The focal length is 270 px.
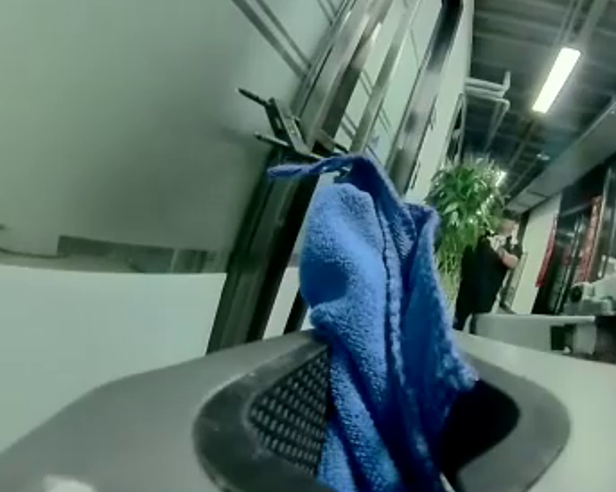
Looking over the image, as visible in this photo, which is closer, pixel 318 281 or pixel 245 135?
pixel 318 281

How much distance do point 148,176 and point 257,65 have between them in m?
0.272

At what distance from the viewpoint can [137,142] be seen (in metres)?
0.345

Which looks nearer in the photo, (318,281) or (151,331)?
(318,281)

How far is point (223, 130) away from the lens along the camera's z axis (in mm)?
452

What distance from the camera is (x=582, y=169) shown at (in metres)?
2.903

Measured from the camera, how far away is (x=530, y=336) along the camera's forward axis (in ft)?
0.550

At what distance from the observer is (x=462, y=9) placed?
116.6cm

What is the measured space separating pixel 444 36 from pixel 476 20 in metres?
1.513

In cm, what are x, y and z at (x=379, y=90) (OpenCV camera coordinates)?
(19.6, -45.1, 68.2)

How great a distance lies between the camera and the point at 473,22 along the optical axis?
1875mm

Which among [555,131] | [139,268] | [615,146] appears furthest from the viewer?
[555,131]

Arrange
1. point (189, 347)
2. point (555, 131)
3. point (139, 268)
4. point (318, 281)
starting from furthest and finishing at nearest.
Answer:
point (555, 131) → point (189, 347) → point (139, 268) → point (318, 281)

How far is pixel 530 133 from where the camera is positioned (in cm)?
321.0

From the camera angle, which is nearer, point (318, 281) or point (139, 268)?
point (318, 281)

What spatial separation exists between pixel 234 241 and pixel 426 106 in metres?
1.295

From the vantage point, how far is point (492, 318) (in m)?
0.192

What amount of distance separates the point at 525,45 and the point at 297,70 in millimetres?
3143

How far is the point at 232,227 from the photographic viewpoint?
0.570 m

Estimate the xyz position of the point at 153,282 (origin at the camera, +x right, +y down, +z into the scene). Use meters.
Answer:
(-0.265, 0.068, 0.461)

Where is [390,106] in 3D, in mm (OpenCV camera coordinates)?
(336, -592, 1011)

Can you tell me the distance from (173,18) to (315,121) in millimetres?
295

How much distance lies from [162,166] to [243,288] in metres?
0.290
